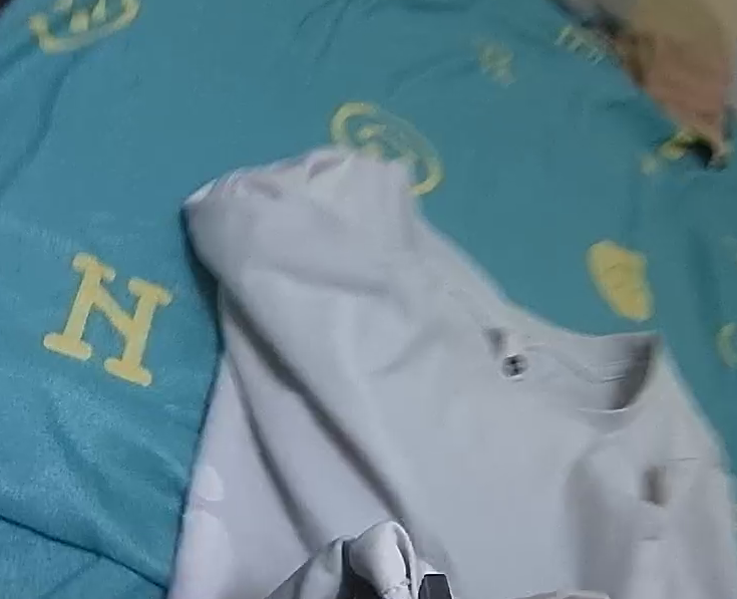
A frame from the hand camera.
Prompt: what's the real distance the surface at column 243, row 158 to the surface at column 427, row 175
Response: Roughly 0.130 metres.

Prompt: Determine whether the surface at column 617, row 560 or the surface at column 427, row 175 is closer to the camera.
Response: Pretty sure it's the surface at column 617, row 560.

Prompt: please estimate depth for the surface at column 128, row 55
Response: 0.373 metres, roughly.

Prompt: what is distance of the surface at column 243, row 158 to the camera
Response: 0.374 metres from the camera.

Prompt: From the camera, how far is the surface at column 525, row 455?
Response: About 0.331 metres from the camera.

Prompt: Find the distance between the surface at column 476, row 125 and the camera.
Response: Approximately 0.530 metres.

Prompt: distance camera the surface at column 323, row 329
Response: Roughly 0.277 metres.

